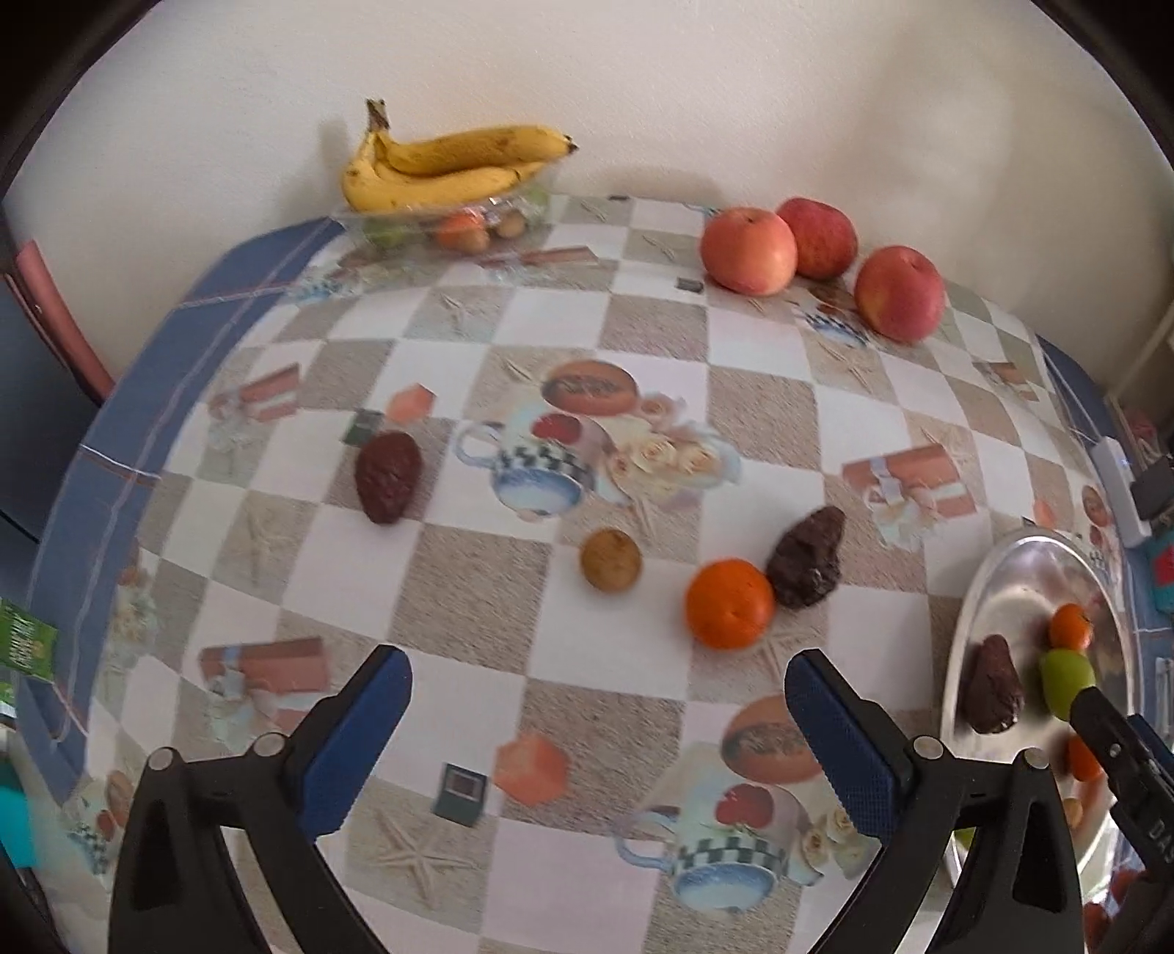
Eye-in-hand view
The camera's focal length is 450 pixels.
**Question:** Is the small tan round fruit seen at (610, 561) positioned on the right or on the left of the wrinkled dark brown avocado, as seen in the image?
**Answer:** Left.

**Question:** Given a maximum jaw aperture of 1.2 centimetres, is the small tan round fruit seen at (610, 561) narrow enough to be grasped between the jaws?
**Answer:** No.

**Question:** How must the wrinkled dark brown avocado seen at (805, 557) translate in the camera frame (left/right, up/down, forward/back) to arrive where the round orange mandarin seen at (728, 602) is?
**Answer:** 3.4 centimetres to the left, 1.6 centimetres down and 0.4 centimetres back.

